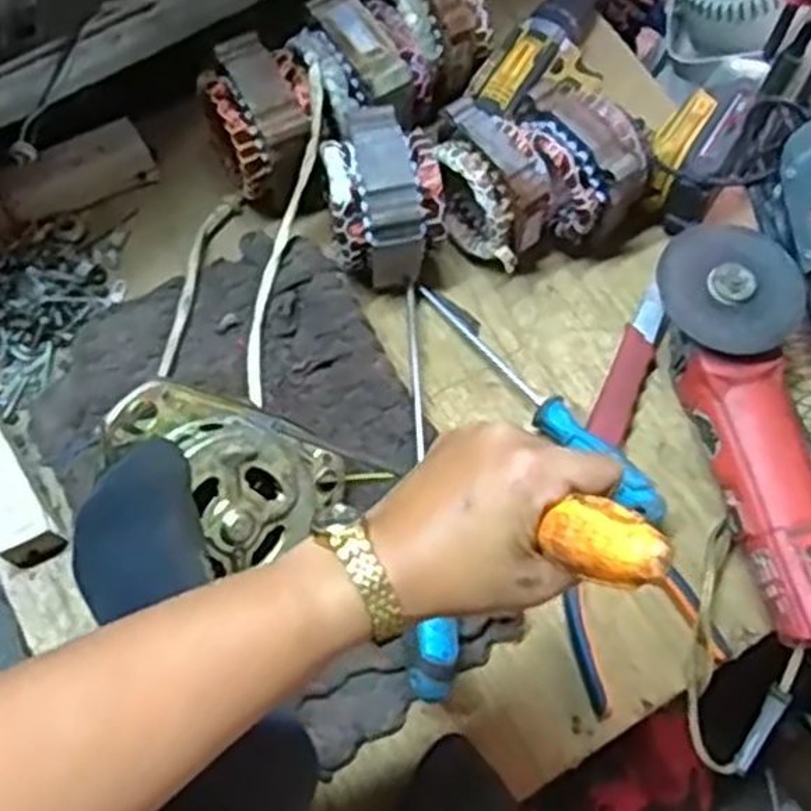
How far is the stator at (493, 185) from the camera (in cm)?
71.4
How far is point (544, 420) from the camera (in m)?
0.67
